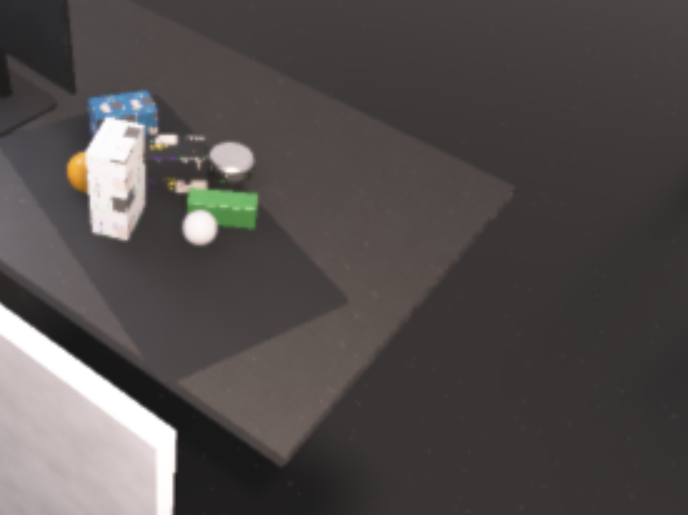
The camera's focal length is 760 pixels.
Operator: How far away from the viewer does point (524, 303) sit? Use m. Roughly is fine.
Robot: Around 2.2 meters.
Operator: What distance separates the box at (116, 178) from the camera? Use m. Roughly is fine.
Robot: 1.2 meters from the camera.
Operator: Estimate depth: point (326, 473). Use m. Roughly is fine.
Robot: The depth is 1.7 meters.
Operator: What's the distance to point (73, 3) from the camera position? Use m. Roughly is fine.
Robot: It's 1.7 meters away.
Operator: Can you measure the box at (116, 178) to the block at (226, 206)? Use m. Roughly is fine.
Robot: Close to 0.2 meters.
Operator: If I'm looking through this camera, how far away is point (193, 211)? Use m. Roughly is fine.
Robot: Approximately 1.3 meters.
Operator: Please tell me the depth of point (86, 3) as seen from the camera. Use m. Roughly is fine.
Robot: The camera is 1.8 meters from point (86, 3).
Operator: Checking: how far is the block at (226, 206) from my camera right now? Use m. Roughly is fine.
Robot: Somewhere near 1.3 meters.
